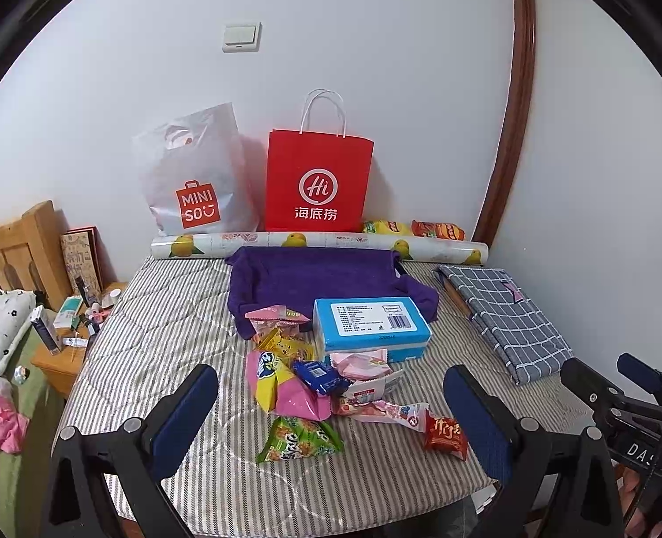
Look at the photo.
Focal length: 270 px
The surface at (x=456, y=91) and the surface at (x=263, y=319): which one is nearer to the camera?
The surface at (x=263, y=319).
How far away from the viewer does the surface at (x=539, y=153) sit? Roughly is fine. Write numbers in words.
Five hundred sixty-five millimetres.
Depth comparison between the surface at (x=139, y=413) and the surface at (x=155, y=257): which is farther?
The surface at (x=155, y=257).
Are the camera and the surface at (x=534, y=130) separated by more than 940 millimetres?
No.
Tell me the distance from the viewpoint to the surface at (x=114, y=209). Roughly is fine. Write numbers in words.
Five hundred ninety-two millimetres.
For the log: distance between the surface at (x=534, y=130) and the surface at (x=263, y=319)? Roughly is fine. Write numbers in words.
Eight hundred seventy-nine millimetres.
